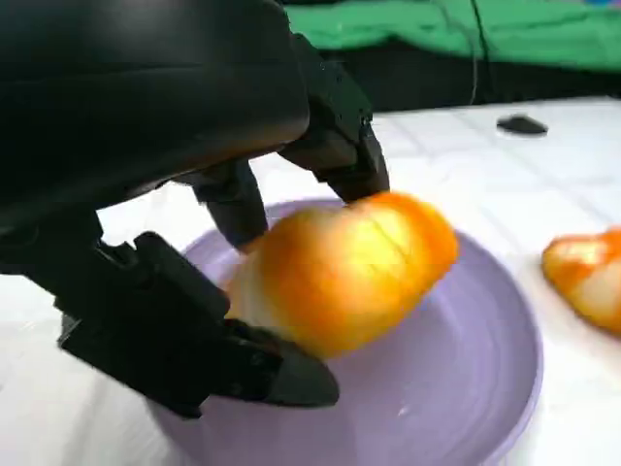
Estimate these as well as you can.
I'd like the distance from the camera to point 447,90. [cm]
Estimated at 49.0 centimetres.

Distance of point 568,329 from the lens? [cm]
Somewhere near 21.3 centimetres.

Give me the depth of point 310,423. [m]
Maybe 0.171 metres.

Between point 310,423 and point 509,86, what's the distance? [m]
I get 0.506 metres.

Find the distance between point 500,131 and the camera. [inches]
Somewhere near 17.5 inches.

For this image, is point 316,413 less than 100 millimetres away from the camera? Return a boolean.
False

